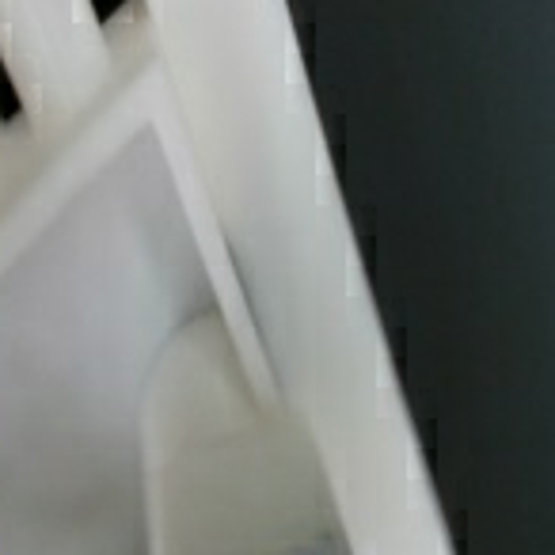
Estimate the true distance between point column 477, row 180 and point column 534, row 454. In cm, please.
roughly 4.6 cm

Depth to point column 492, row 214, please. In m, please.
Roughly 0.143 m.

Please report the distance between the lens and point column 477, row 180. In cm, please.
Close to 14.1 cm.

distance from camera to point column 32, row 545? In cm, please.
It's 14.7 cm away.

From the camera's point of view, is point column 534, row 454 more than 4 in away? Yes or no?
Yes

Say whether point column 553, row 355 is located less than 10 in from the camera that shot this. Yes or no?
Yes

